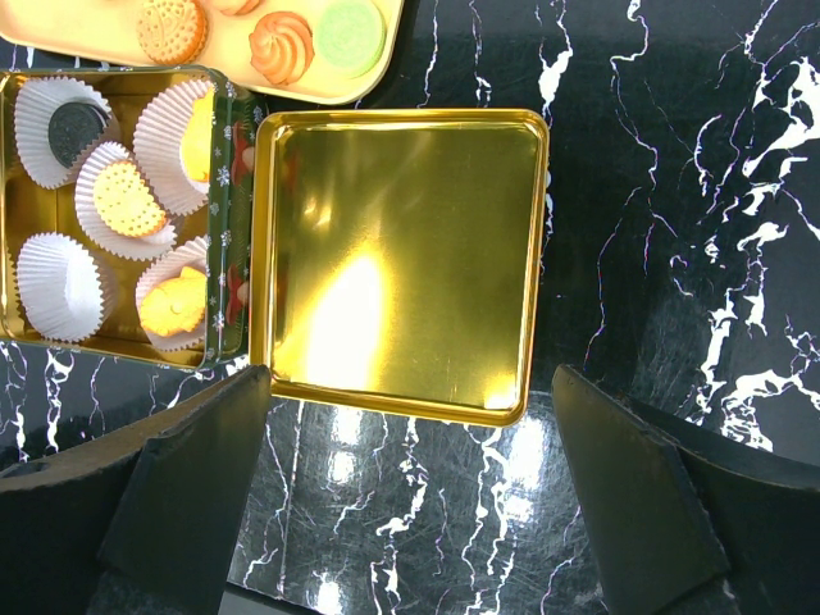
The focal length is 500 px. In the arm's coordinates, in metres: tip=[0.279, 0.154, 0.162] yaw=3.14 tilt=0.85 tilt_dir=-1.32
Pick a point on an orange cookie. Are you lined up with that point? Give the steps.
Orange cookie: at (172, 26)
Spot straight below the gripper: (482, 332)
Offset right in the image ≈ -0.191 m
Offset up in the image ≈ 0.192 m
Image right, in the arm's axes = (cos(yaw), sin(yaw)) = (cos(3.14), sin(3.14)) = (-1.000, 0.002)
Image up, in the arm's axes = (-sin(yaw), cos(yaw)) = (-0.002, -1.000)
Move = offset right × image right + offset up × image up = -0.191 × (-1.000, 0.002) + 0.192 × (-0.002, -1.000) = (0.191, -0.192) m
Target = tip + move = (0.279, 0.154) + (0.191, -0.192) = (0.470, -0.038) m
Distance to move = √(0.191² + (-0.192)²) = 0.271 m
Lined up (within 0.02 m)? 0.271 ≥ 0.02, so no
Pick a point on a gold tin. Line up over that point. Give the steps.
Gold tin: at (400, 218)
Spot straight below the gripper: (482, 332)
Offset right in the image ≈ -0.049 m
Offset up in the image ≈ 0.067 m
Image right, in the arm's axes = (cos(yaw), sin(yaw)) = (cos(3.14), sin(3.14)) = (-1.000, 0.002)
Image up, in the arm's axes = (-sin(yaw), cos(yaw)) = (-0.002, -1.000)
Move = offset right × image right + offset up × image up = -0.049 × (-1.000, 0.002) + 0.067 × (-0.002, -1.000) = (0.049, -0.067) m
Target = tip + move = (0.279, 0.154) + (0.049, -0.067) = (0.328, 0.087) m
Distance to move = √(0.049² + (-0.067)²) = 0.083 m
Lined up before the move (within 0.02 m)? 0.083 ≥ 0.02, so no
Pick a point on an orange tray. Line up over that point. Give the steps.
Orange tray: at (90, 28)
Spot straight below the gripper: (482, 332)
Offset right in the image ≈ -0.267 m
Offset up in the image ≈ 0.206 m
Image right, in the arm's axes = (cos(yaw), sin(yaw)) = (cos(3.14), sin(3.14)) = (-1.000, 0.002)
Image up, in the arm's axes = (-sin(yaw), cos(yaw)) = (-0.002, -1.000)
Move = offset right × image right + offset up × image up = -0.267 × (-1.000, 0.002) + 0.206 × (-0.002, -1.000) = (0.267, -0.207) m
Target = tip + move = (0.279, 0.154) + (0.267, -0.207) = (0.546, -0.053) m
Distance to move = √(0.267² + (-0.207)²) = 0.338 m
Lined up before the move (within 0.02 m)? 0.338 ≥ 0.02, so no
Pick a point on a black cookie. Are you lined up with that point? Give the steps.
Black cookie: at (78, 122)
Spot straight below the gripper: (482, 332)
Offset right in the image ≈ -0.265 m
Offset up in the image ≈ 0.139 m
Image right, in the arm's axes = (cos(yaw), sin(yaw)) = (cos(3.14), sin(3.14)) = (-1.000, 0.002)
Image up, in the arm's axes = (-sin(yaw), cos(yaw)) = (-0.002, -1.000)
Move = offset right × image right + offset up × image up = -0.265 × (-1.000, 0.002) + 0.139 × (-0.002, -1.000) = (0.265, -0.140) m
Target = tip + move = (0.279, 0.154) + (0.265, -0.140) = (0.544, 0.014) m
Distance to move = √(0.265² + (-0.140)²) = 0.300 m
Lined up (within 0.02 m)? 0.300 ≥ 0.02, so no
